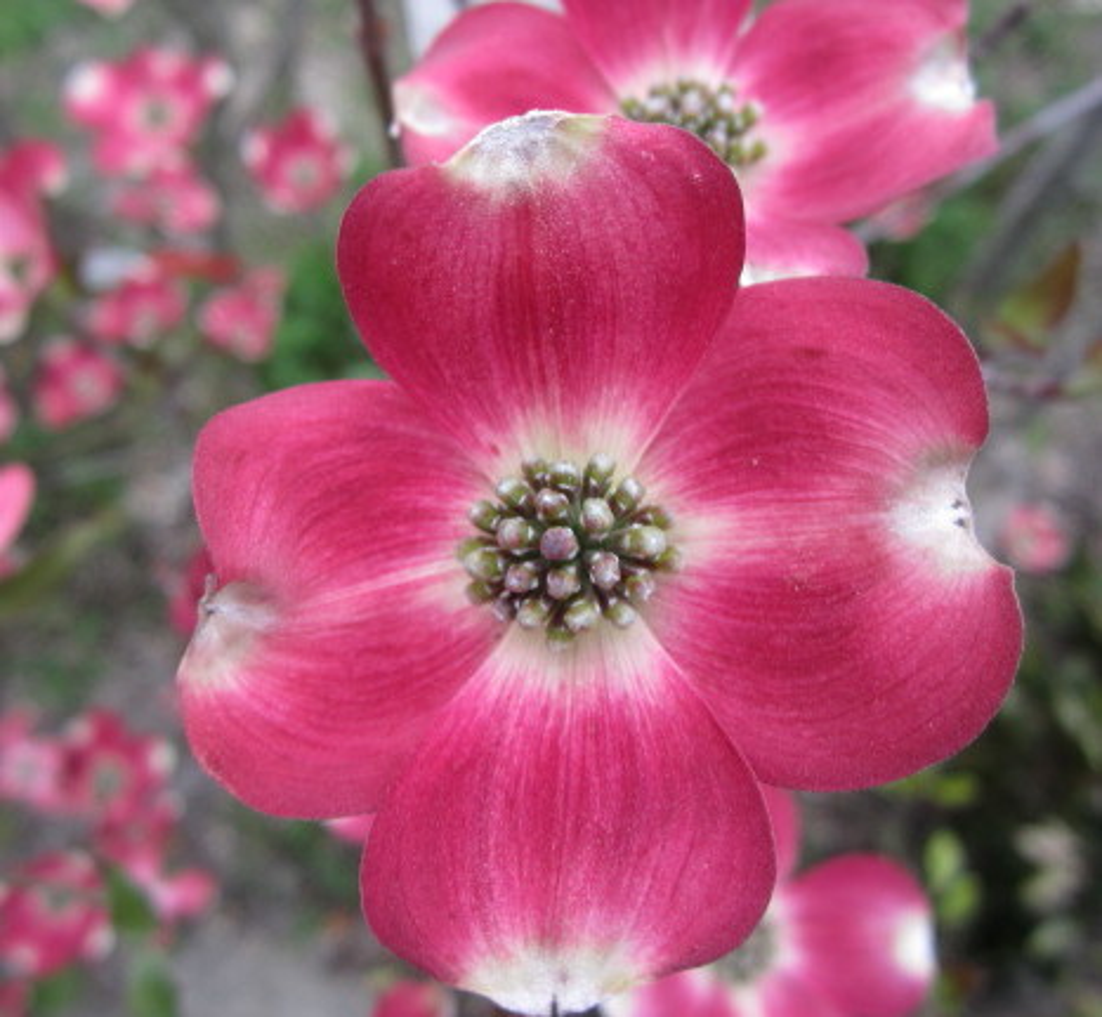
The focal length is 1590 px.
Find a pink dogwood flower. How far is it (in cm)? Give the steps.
Location: (145, 107)
Endpoints: (81, 126), (232, 76)
Size in the image = √((232 - 81)² + (126 - 76)²) = 159 px
Real size ≈ 7.5 cm
Distance from the camera = focal length · real size / size in the image = 1590 · 7.5 / 159 = 75.0 cm
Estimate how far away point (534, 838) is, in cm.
30.1
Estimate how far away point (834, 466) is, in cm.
30.2
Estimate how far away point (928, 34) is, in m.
0.333
